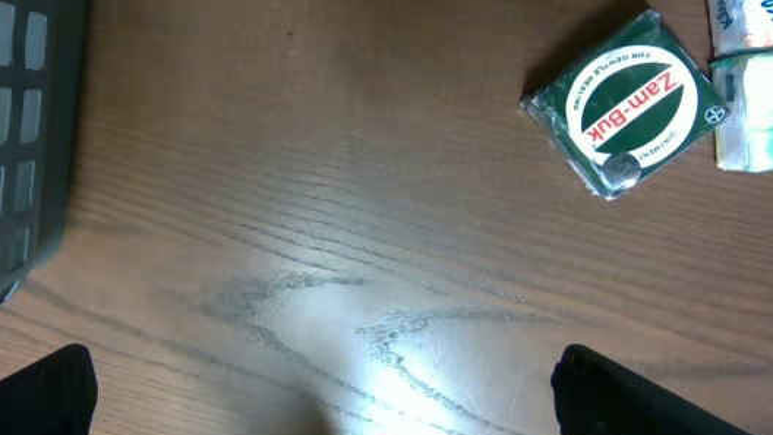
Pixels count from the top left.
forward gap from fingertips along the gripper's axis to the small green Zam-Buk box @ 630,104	14.2cm
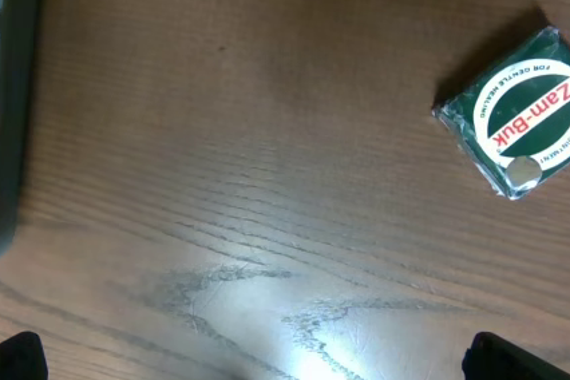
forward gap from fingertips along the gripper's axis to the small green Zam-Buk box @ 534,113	14.3cm
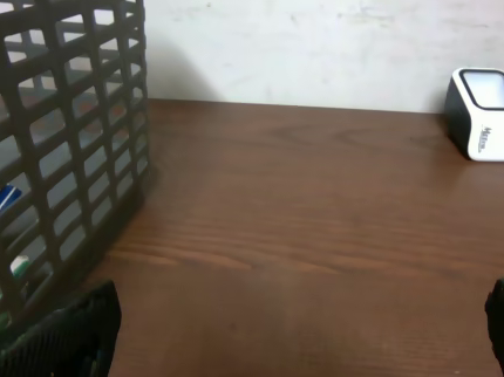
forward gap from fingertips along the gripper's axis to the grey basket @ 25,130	11.2cm
